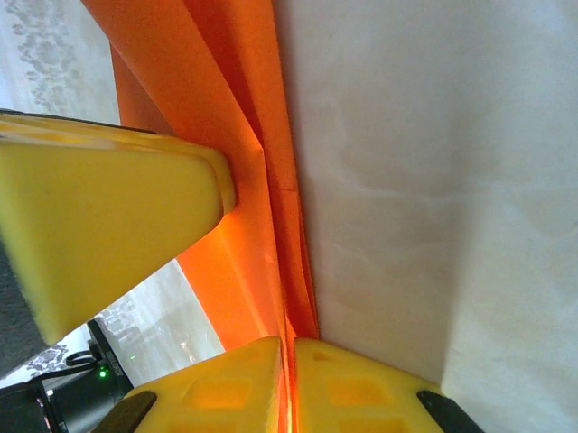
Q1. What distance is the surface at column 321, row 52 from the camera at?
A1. 6.3cm

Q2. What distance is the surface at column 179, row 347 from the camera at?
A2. 19.2cm

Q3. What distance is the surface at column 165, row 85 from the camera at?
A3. 9.1cm

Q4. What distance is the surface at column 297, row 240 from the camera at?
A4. 8.0cm

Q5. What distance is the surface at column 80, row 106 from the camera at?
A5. 20.3cm

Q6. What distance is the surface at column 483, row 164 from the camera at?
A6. 4.8cm

